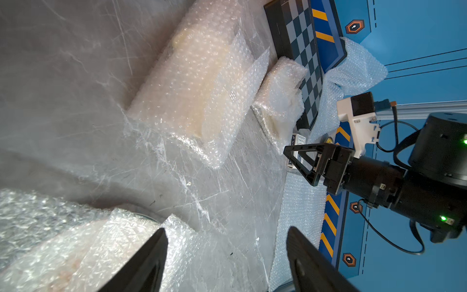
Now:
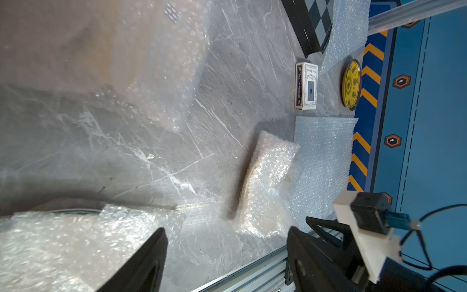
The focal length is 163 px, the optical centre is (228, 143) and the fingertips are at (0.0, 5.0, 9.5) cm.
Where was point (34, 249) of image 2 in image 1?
[112, 240]
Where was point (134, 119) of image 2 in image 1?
[187, 154]
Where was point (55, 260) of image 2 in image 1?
[119, 253]
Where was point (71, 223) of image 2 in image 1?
[141, 224]
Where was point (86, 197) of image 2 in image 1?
[142, 207]
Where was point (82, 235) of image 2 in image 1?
[142, 236]
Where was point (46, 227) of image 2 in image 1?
[126, 224]
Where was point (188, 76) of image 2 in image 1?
[231, 133]
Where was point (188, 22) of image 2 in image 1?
[238, 101]
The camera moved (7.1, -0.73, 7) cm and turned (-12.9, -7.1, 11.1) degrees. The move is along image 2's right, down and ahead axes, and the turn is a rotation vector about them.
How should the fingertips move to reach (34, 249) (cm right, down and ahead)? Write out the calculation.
Match in image 1: (112, 240)
Lens distortion: small
With the camera's turn undone = (112, 240) rotated by (12.9, 7.1, -11.1) degrees = (164, 206)
Disparity in x = 164 - 34 = 130 px
Pixels from centre = 164 - 228 = -64 px
Depth = (focal length * move right - pixels from centre * move ahead) / disparity = (163 * 7.1 - (-64) * 7) / 130 = (1157.3 - (-448)) / 130 = 1605.3 / 130 = 12.3 cm
Right of the camera ≈ -14.7 cm
Down from the camera ≈ 7.5 cm
Offset = (right, down, depth) - fingertips = (-14.7, 7.5, 12.3) - (0.0, 5.0, 9.5) = (-14.7, 2.5, 2.8) cm
Between the fingers? no
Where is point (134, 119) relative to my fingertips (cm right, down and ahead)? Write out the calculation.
Match in image 1: (187, 154)
Lens distortion: small
With the camera's turn undone = (187, 154) rotated by (12.9, 7.1, -11.1) degrees = (207, 123)
Disparity in x = 207 - 134 = 73 px
Pixels from centre = 207 - 228 = -21 px
Depth = (focal length * move right - pixels from centre * move ahead) / disparity = (163 * 7.1 - (-21) * 7) / 73 = (1157.3 - (-147)) / 73 = 1304.3 / 73 = 17.9 cm
Right of the camera ≈ -10.2 cm
Down from the camera ≈ -2.5 cm
Offset = (right, down, depth) - fingertips = (-10.2, -2.5, 17.9) - (0.0, 5.0, 9.5) = (-10.2, -7.5, 8.4) cm
Between the fingers? no
